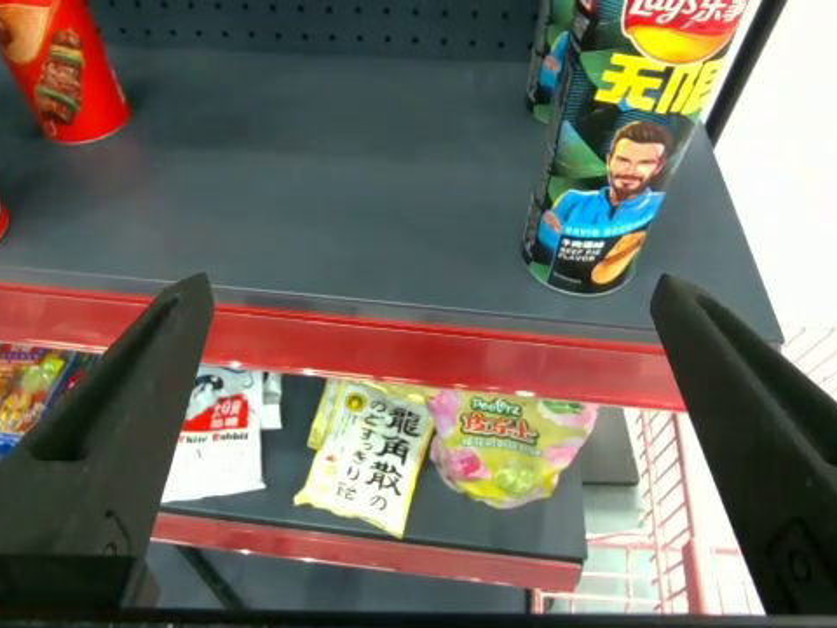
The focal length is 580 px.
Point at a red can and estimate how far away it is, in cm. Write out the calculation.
Pixel: (44, 28)
Endpoints: (17, 79), (100, 38)
Span in the image = sqrt((100 - 17)**2 + (79 - 38)**2) = 93 px
True span ~ 6.0 cm
Depth = focal length * true span / span in the image = 580 * 6.0 / 93 = 37.4 cm
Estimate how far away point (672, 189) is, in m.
0.376
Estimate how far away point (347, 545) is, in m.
0.656
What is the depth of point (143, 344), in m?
0.099
